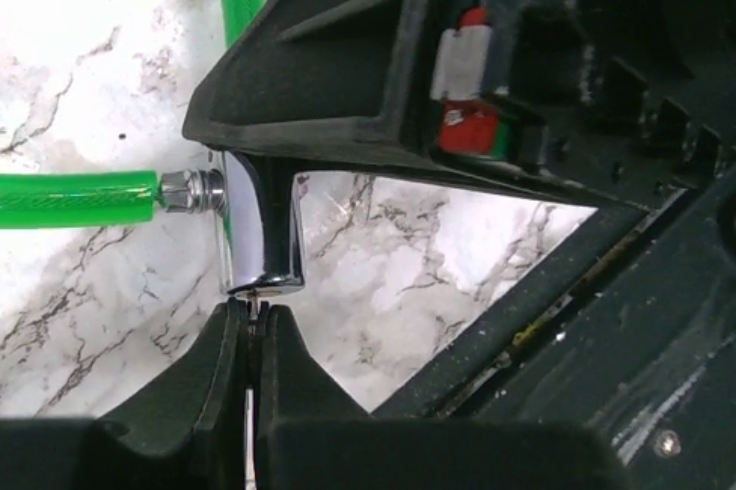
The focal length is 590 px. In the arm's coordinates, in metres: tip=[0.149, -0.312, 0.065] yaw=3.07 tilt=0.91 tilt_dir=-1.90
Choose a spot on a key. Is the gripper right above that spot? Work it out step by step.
Key: at (251, 306)
Spot straight below the gripper: (214, 298)
Gap right in the picture ≈ -0.003 m
Gap up in the picture ≈ 0.004 m
Picture right, in the arm's axes = (cos(yaw), sin(yaw)) = (cos(3.07), sin(3.07)) = (-0.997, 0.072)
Picture up, in the arm's axes = (-sin(yaw), cos(yaw)) = (-0.072, -0.997)
Move = gap right · picture right + gap up · picture up = -0.003 · (-0.997, 0.072) + 0.004 · (-0.072, -0.997) = (0.003, -0.004) m
Goal = tip + move = (0.149, -0.312) + (0.003, -0.004) = (0.152, -0.316) m
Length of the move = √(0.003² + (-0.004)²) = 0.005 m
Lined up (within 0.02 m)? 0.005 < 0.02, so yes
